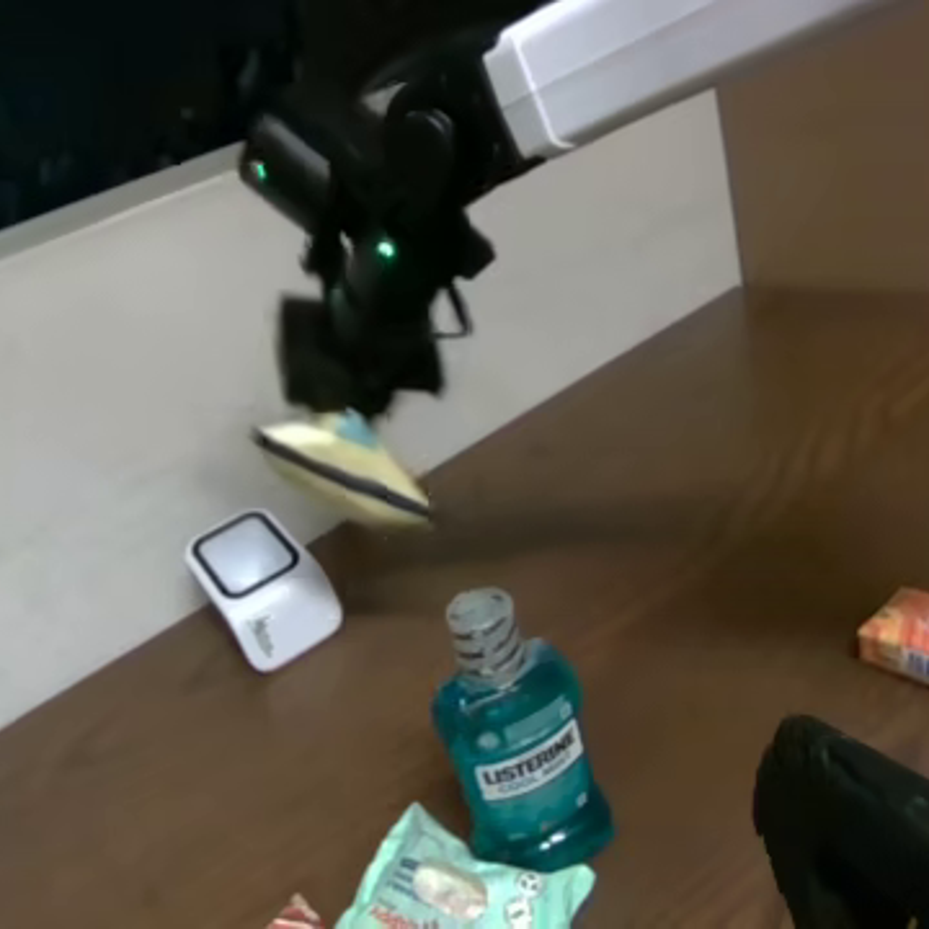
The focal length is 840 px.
### how far is the bag at (347, 470) in front of gripper along the direction its pointing
38.9 cm

